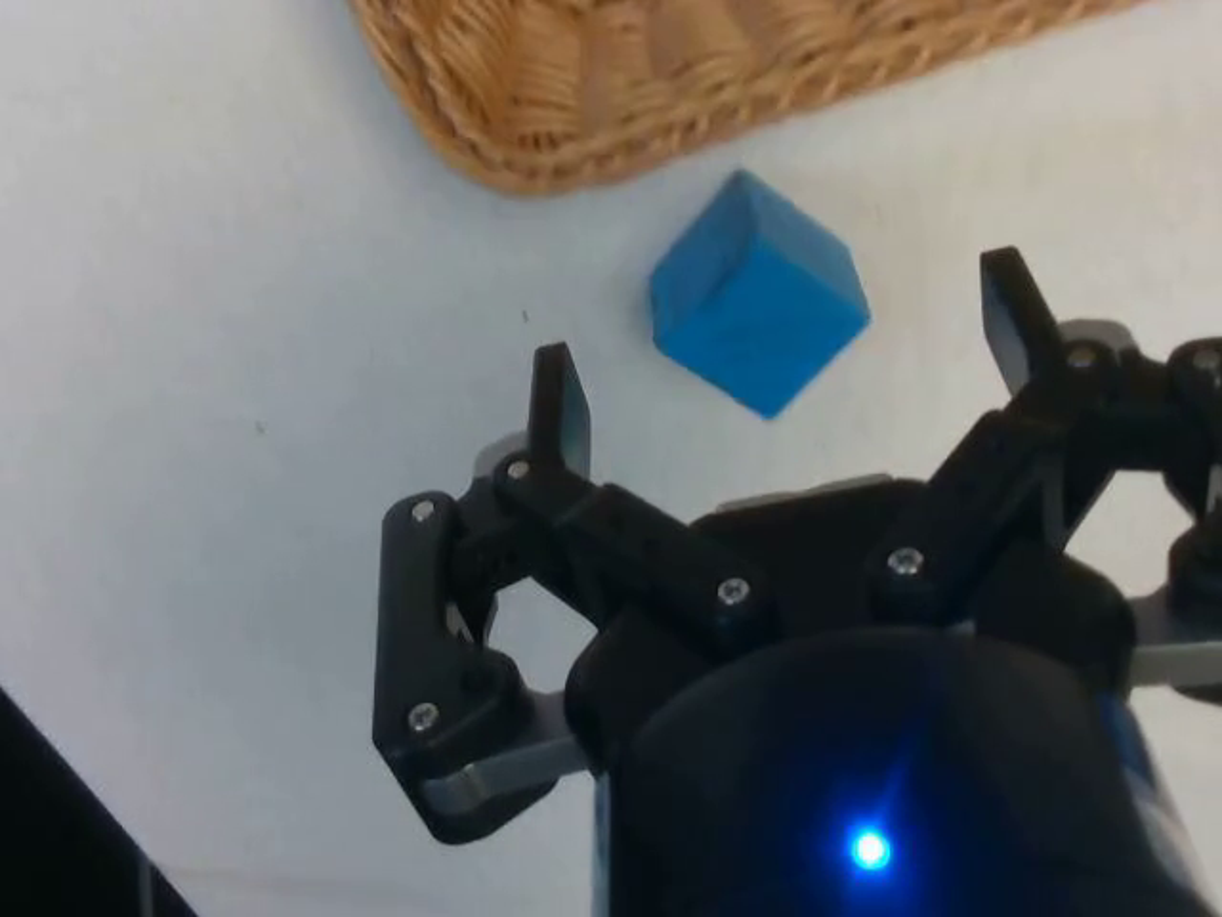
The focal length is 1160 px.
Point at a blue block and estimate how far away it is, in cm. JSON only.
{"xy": [757, 297], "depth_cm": 34.9}
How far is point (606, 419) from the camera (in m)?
0.438
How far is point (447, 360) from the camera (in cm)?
42.3
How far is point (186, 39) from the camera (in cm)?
35.4
